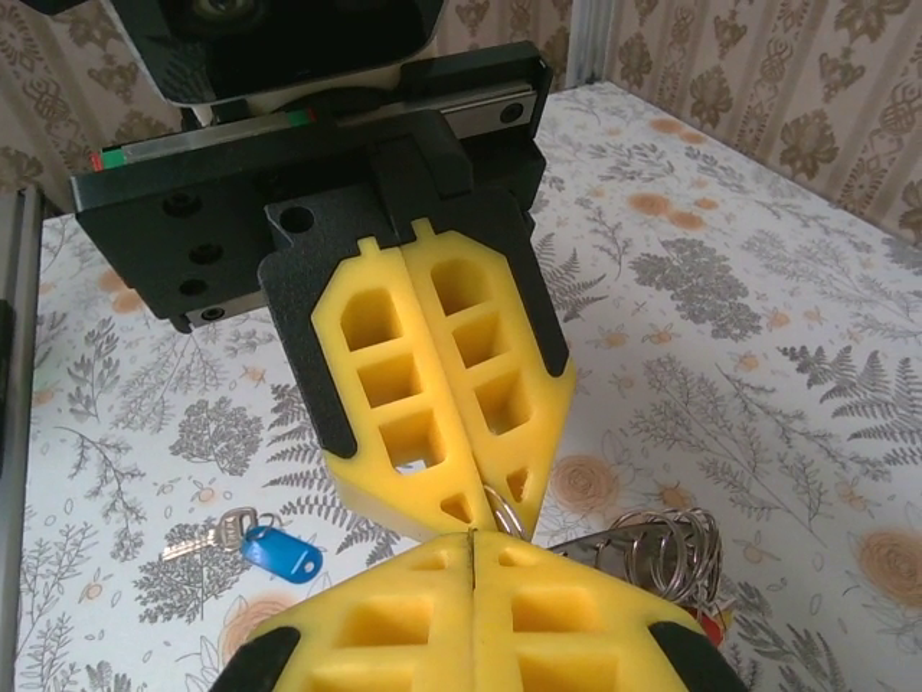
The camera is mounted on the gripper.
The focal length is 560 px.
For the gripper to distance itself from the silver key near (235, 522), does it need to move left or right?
right
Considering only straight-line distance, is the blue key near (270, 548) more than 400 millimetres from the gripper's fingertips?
no
